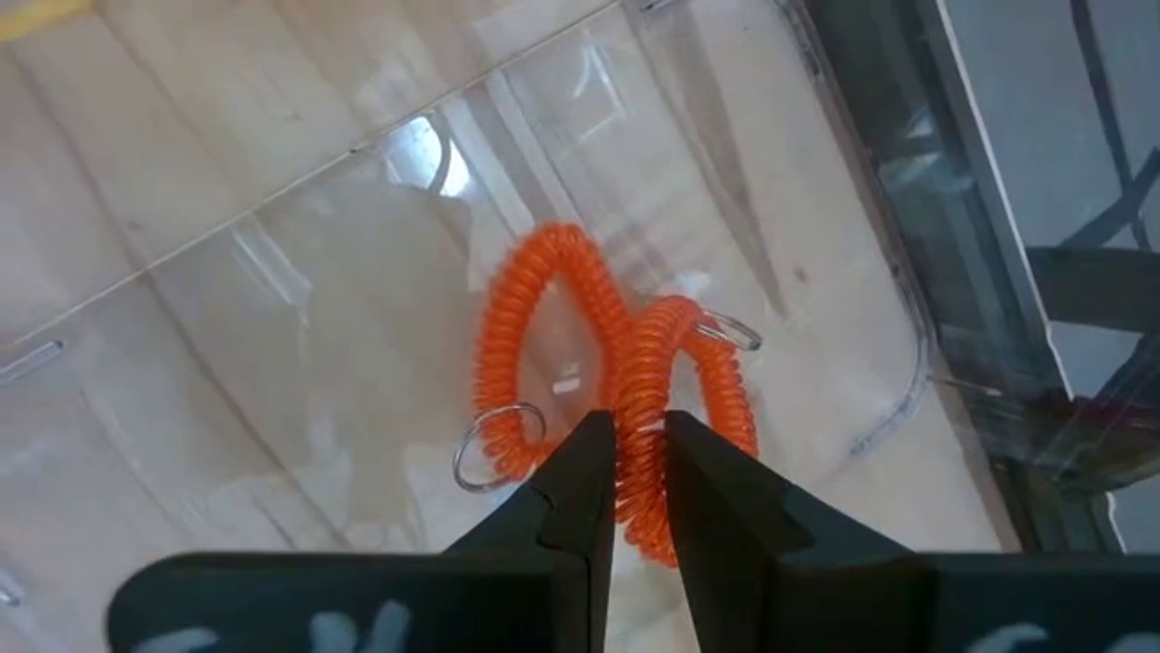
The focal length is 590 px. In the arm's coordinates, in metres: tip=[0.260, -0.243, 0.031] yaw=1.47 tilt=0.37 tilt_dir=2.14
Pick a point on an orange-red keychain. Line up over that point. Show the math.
Orange-red keychain: at (644, 385)
Spot straight below the gripper: (577, 379)
Gap right in the picture ≈ 0.001 m
Gap up in the picture ≈ 0.008 m
Picture right, in the arm's axes = (cos(yaw), sin(yaw)) = (cos(1.47), sin(1.47)) = (0.101, 0.995)
Picture up, in the arm's axes = (-sin(yaw), cos(yaw)) = (-0.995, 0.101)
Move = gap right × picture right + gap up × picture up = 0.001 × (0.101, 0.995) + 0.008 × (-0.995, 0.101) = (-0.008, 0.002) m
Target = tip + move = (0.260, -0.243) + (-0.008, 0.002) = (0.252, -0.241) m
Length of the move = √((-0.008)² + 0.002²) = 0.008 m
Lined up to begin with (within 0.02 m)? 0.008 < 0.02, so yes
